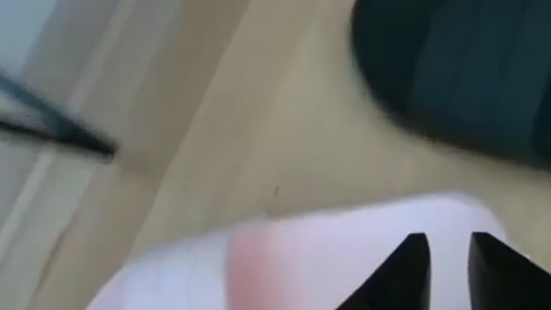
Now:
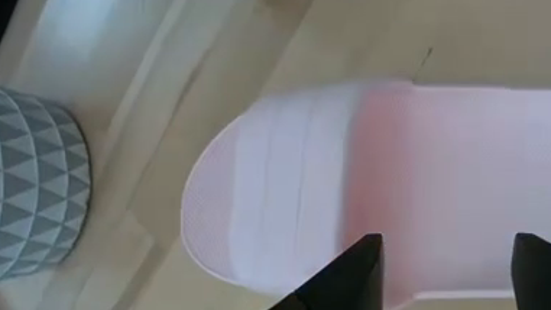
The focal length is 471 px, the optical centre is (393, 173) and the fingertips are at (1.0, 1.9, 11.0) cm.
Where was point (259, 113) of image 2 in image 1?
[141, 269]
